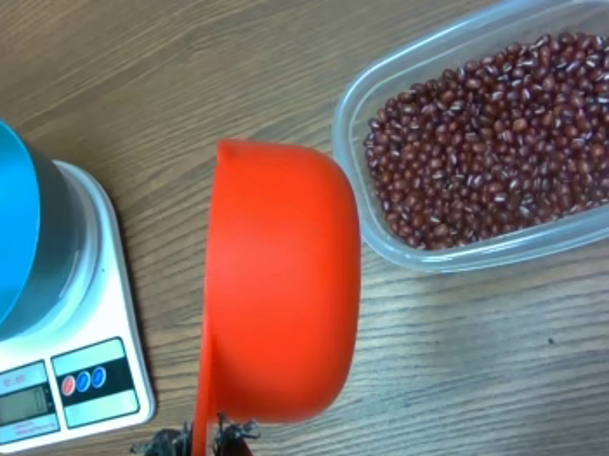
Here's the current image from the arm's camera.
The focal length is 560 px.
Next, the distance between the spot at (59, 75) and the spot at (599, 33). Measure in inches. 15.5
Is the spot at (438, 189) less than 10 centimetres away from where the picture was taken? No.
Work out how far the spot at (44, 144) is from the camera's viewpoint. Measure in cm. 46.4
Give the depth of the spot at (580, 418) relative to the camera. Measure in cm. 31.5
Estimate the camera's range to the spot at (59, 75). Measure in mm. 472
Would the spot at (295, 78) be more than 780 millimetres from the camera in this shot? No.
